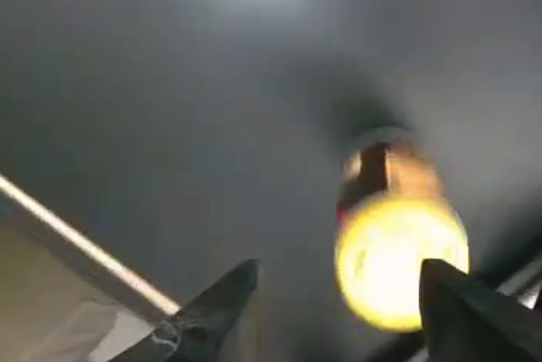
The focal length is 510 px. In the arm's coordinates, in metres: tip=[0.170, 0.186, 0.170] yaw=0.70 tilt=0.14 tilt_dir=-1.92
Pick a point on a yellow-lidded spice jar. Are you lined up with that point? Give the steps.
Yellow-lidded spice jar: at (398, 241)
Going straight down, the gripper lands at: (367, 97)
Offset right in the image ≈ 0.014 m
Offset up in the image ≈ -0.026 m
Image right, in the arm's axes = (cos(yaw), sin(yaw)) = (cos(0.70), sin(0.70)) = (0.765, 0.644)
Image up, in the arm's axes = (-sin(yaw), cos(yaw)) = (-0.644, 0.765)
Move = offset right × image right + offset up × image up = 0.014 × (0.765, 0.644) + (-0.026) × (-0.644, 0.765) = (0.027, -0.011) m
New position = tip + move = (0.170, 0.186) + (0.027, -0.011) = (0.197, 0.175) m
Length of the move = √(0.027² + (-0.011)²) = 0.029 m
Lined up (within 0.02 m)? 0.029 ≥ 0.02, so no
